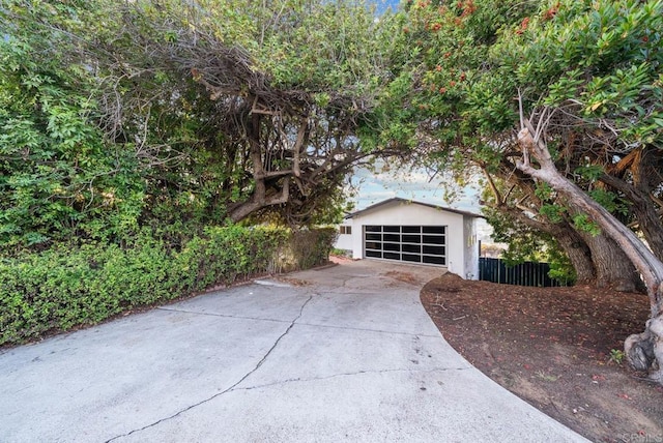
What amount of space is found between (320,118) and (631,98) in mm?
4593

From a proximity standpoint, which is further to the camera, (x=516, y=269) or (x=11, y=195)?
(x=516, y=269)

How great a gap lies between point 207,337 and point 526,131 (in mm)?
4854

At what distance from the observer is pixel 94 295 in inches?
162

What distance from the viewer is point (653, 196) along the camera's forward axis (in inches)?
233

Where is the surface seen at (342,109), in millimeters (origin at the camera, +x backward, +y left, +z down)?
(-5223, -209, -2163)

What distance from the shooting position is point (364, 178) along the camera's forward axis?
9797 millimetres

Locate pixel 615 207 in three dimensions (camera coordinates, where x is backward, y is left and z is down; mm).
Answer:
(-5145, -5389, -265)

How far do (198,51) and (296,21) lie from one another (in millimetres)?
1640

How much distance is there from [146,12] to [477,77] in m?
4.90

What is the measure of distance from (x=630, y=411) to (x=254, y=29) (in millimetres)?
5919

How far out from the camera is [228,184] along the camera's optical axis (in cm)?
729

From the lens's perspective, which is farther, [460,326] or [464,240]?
[464,240]

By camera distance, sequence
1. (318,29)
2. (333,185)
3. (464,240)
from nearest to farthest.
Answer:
1. (318,29)
2. (333,185)
3. (464,240)

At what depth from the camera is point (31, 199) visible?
12.9 feet

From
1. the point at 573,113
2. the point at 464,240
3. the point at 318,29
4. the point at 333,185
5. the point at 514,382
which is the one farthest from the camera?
the point at 464,240

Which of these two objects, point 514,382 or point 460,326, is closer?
point 514,382

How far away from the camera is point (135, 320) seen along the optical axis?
14.3 ft

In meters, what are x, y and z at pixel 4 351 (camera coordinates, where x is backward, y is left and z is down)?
(-3.32, 4.00, 1.59)

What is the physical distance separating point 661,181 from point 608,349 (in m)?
5.26

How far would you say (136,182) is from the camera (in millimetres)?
4891

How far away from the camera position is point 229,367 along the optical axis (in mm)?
2943

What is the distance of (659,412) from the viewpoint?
226 cm
